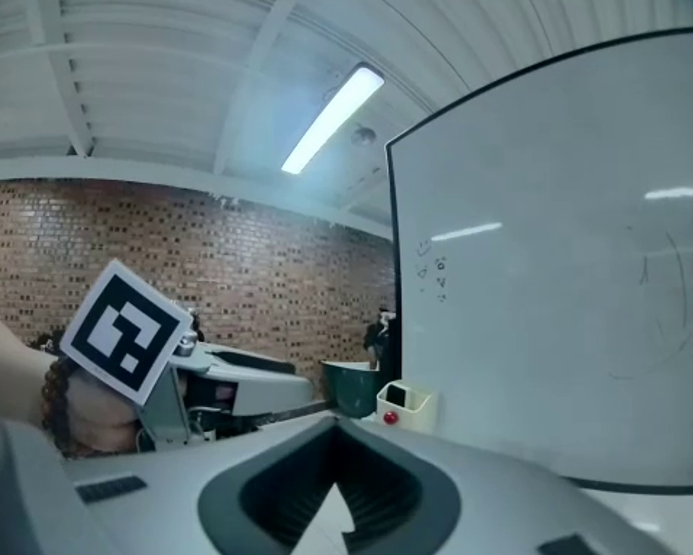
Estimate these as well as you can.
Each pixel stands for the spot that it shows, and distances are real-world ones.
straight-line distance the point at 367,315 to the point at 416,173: 264.4 cm
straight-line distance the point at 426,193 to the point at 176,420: 64.1 cm
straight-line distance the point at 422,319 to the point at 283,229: 231.2 cm
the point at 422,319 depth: 52.1 cm
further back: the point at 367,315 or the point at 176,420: the point at 367,315
